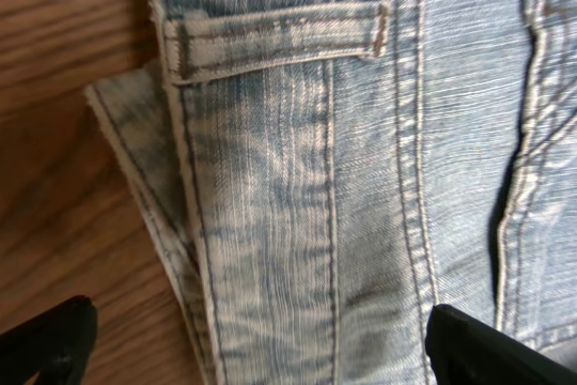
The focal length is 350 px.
Is the fingertip distance to the shorts at column 349, row 214 shorter than 2 cm?
Answer:
Nope.
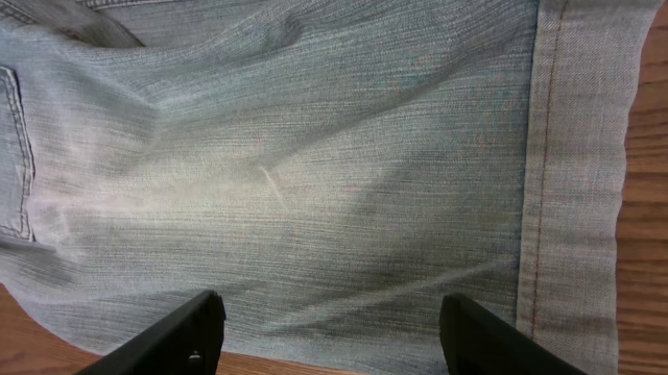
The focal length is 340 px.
Is the fingertip distance to the shorts at column 312, row 156 shorter than 20 cm?
Answer:
Yep.
